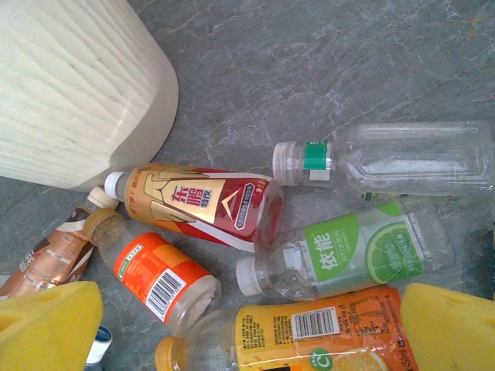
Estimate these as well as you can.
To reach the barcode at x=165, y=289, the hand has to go left.
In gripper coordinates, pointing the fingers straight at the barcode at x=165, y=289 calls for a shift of 6.9 cm to the left and 11.2 cm down.
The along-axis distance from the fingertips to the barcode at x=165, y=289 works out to 11.3 cm.
